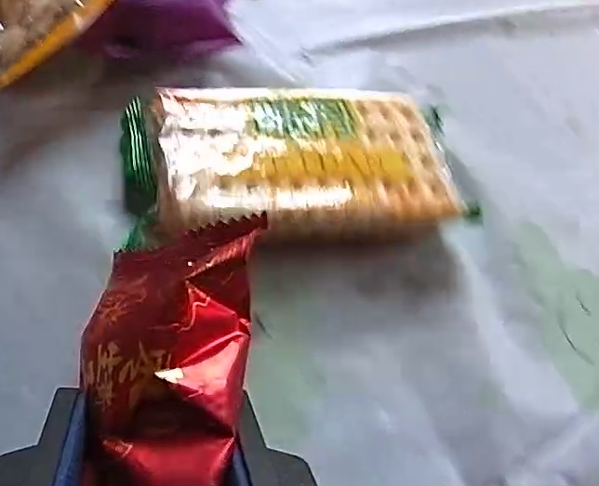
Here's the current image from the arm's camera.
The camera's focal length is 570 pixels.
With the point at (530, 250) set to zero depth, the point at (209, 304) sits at -3.4in.
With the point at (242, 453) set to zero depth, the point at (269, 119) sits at 2.8in.
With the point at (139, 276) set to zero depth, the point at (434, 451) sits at 1.2in.
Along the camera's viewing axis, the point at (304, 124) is 6.6in out.
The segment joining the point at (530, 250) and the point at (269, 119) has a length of 3.9in.
